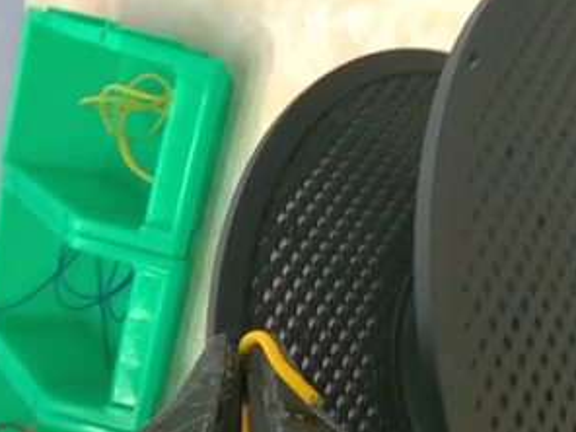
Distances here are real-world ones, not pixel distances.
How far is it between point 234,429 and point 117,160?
20.95 inches

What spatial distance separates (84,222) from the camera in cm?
50.6

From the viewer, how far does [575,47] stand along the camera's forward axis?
0.190 meters

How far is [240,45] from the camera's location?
524 mm

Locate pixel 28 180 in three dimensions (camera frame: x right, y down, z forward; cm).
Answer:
(-17.6, -2.4, 56.7)

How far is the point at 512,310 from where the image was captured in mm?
155

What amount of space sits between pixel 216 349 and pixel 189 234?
15.13 inches

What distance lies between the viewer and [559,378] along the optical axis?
156mm

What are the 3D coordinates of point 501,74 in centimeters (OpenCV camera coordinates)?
(4.3, -2.9, 17.2)

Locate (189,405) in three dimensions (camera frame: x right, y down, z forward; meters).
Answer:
(-0.013, 0.024, 0.107)

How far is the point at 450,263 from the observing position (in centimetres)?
15.0

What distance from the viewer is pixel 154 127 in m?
0.552

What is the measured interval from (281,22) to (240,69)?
4.5cm

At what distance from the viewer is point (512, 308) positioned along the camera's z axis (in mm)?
156

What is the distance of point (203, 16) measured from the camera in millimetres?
557
